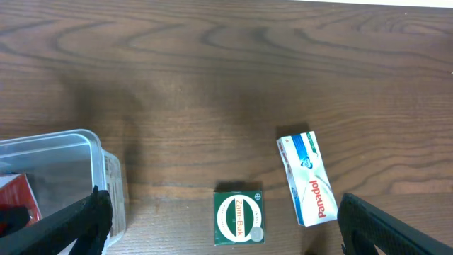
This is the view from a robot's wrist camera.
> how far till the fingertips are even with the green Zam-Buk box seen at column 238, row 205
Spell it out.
fifteen centimetres
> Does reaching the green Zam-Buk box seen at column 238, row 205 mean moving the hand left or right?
right
